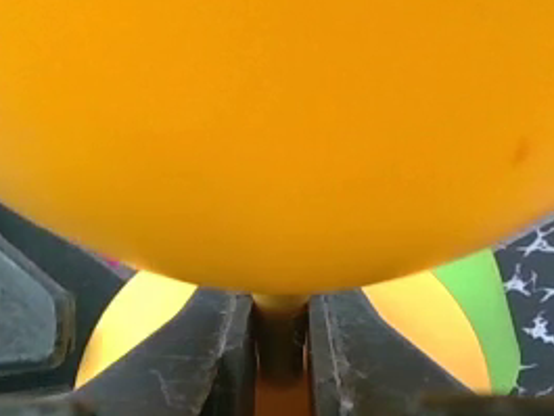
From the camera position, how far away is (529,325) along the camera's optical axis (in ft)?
1.716

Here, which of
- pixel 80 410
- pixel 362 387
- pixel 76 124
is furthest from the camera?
pixel 362 387

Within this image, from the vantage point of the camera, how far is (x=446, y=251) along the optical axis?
79 mm

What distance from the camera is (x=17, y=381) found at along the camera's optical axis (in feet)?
0.477

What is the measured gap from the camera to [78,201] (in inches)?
2.79

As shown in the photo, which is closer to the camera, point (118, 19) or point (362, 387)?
point (118, 19)

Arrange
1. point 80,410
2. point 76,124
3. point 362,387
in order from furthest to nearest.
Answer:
point 362,387 → point 76,124 → point 80,410

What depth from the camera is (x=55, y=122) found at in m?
0.063

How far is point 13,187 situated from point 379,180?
0.104ft

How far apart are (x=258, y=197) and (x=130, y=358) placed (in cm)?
3.7

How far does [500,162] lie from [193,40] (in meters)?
0.027

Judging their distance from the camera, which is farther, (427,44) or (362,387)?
(362,387)

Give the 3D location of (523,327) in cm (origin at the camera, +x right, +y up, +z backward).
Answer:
(15.8, -7.6, -52.5)

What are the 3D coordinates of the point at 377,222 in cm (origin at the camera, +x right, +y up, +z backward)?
(0.9, -0.1, -7.1)

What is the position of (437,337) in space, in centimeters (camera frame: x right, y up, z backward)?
(3.0, -2.4, -15.3)

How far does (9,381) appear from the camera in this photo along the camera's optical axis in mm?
145

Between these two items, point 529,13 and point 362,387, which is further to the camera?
point 362,387

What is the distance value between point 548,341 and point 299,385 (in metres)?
0.421

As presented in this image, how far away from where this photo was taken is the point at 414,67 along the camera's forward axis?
0.057 metres

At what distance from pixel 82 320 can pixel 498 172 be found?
0.461 feet

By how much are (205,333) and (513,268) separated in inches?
19.90

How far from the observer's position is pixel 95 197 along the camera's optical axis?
70 mm

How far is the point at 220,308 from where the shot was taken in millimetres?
113
